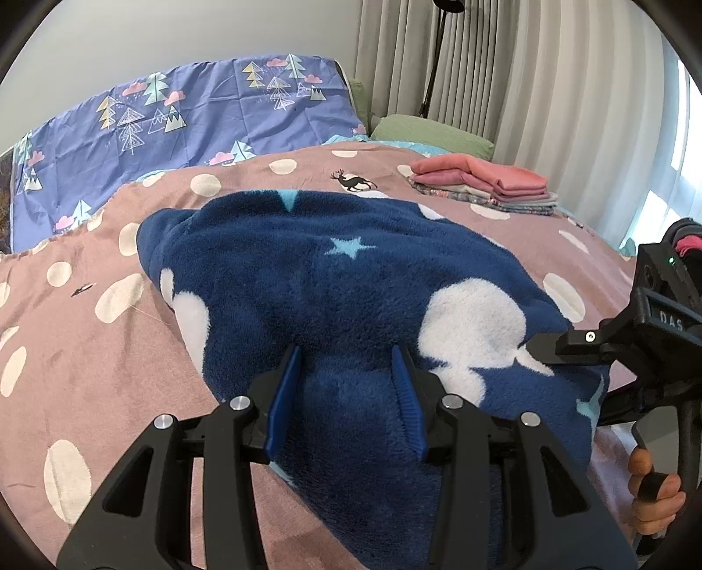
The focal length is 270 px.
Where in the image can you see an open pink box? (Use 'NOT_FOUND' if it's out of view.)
NOT_FOUND

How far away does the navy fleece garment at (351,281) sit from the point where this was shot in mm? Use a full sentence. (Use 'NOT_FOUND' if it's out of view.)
Looking through the camera, the navy fleece garment at (351,281) is about 130 millimetres away.

